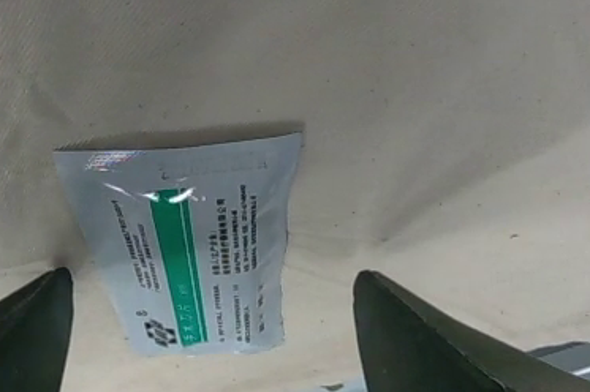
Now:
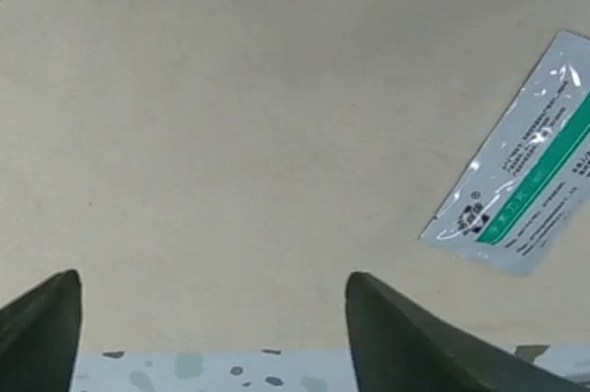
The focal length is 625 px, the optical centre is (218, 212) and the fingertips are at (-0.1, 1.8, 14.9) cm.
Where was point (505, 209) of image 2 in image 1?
[181, 321]
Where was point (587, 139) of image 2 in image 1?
[198, 244]
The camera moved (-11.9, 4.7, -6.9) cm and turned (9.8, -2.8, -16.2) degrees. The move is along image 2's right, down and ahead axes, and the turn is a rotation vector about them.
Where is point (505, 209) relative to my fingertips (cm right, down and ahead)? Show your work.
Same point in image 1: (181, 321)
Lens distortion: small
With the camera's turn undone = (181, 321) rotated by (-9.8, 2.8, 16.2) degrees = (165, 423)
Shift in x = 165 - 505 = -340 px
Pixels from centre = 165 - 218 = -53 px
Depth = (focal length * move right - pixels from centre * move ahead) / shift = (625 * (-11.9) - (-53) * (-6.9)) / (-340) = (-7437.5 - 365.7) / (-340) = -7803.2 / (-340) = 23.0 cm
Right of the camera = (x - centre x) * depth / focal length = (505 - 218) * 23.0 / 625 = 10.6 cm
Down from the camera = (y - centre y) * depth / focal length = (209 - 212) * 23.0 / 625 = -0.1 cm
From the fingertips = (right, down, depth) - fingertips = (10.6, -0.1, 23.0) - (-0.1, 1.8, 14.9) = (10.7, -1.9, 8.1) cm
Is that point where the fingertips would close? no
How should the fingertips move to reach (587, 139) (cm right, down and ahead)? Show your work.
Same point in image 1: (198, 244)
Lens distortion: small
With the camera's turn undone = (198, 244) rotated by (-9.8, 2.8, 16.2) degrees = (205, 349)
Shift in x = 205 - 587 = -382 px
Pixels from centre = 205 - 218 = -13 px
Depth = (focal length * move right - pixels from centre * move ahead) / shift = (625 * (-11.9) - (-13) * (-6.9)) / (-382) = (-7437.5 - 89.7) / (-382) = -7527.2 / (-382) = 19.7 cm
Right of the camera: about 11.8 cm
Down from the camera: about -2.3 cm
From the fingertips = (right, down, depth) - fingertips = (11.8, -2.3, 19.7) - (-0.1, 1.8, 14.9) = (11.9, -4.1, 4.8) cm
Is that point where the fingertips would close? no
